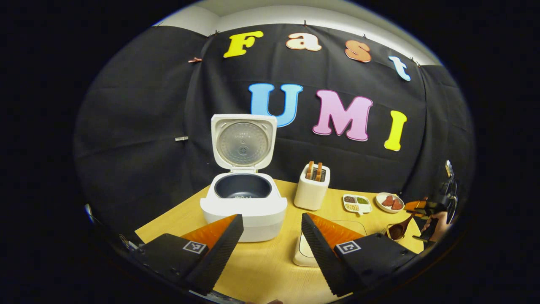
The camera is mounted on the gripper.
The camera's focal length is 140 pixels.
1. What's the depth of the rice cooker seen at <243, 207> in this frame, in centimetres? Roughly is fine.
From where the picture was taken, the rice cooker seen at <243, 207> is about 29 centimetres away.
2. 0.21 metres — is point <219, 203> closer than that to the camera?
No.
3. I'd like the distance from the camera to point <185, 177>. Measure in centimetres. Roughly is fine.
The depth of point <185, 177> is 90 centimetres.
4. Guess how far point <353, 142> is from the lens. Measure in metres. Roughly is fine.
The z-distance from the camera to point <353, 142> is 0.69 metres.
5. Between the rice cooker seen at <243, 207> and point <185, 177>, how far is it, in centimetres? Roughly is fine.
The distance separating point <185, 177> and the rice cooker seen at <243, 207> is roughly 87 centimetres.
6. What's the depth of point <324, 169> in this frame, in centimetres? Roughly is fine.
Relative to the camera, point <324, 169> sits at a depth of 61 centimetres.
